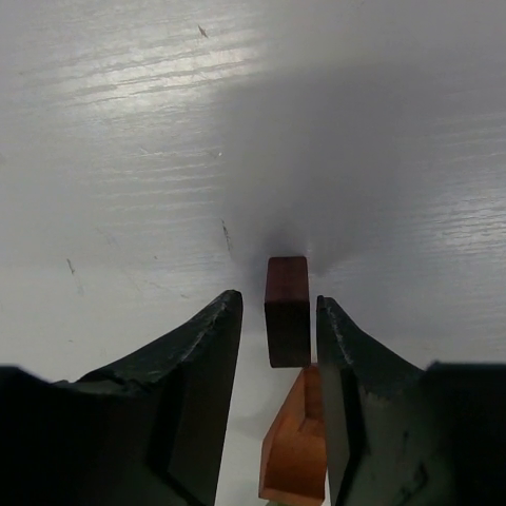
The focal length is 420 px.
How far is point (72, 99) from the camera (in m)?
0.133
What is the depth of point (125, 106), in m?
0.134
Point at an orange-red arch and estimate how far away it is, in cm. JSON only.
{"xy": [295, 448], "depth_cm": 19.2}
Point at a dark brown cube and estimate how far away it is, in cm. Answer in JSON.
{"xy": [288, 317], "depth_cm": 13.9}
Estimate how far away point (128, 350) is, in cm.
18.6
